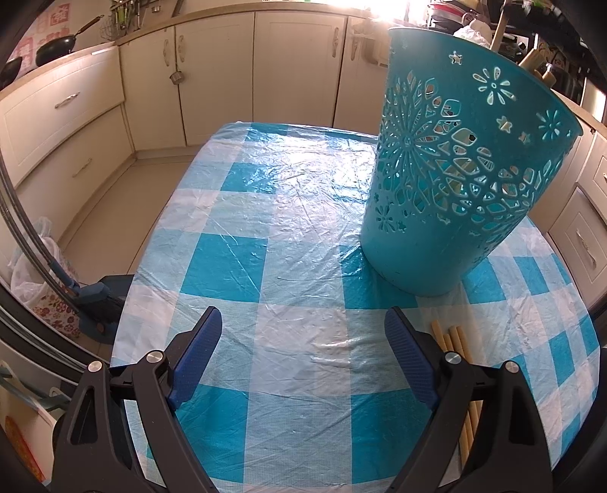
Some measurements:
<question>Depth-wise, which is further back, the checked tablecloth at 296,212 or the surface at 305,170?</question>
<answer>I'd go with the surface at 305,170.</answer>
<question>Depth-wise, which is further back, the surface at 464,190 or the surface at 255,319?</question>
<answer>I'd go with the surface at 255,319.</answer>
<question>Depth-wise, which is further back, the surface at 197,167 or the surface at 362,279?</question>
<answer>I'd go with the surface at 197,167.</answer>
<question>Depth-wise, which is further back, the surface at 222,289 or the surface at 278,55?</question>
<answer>I'd go with the surface at 278,55.</answer>
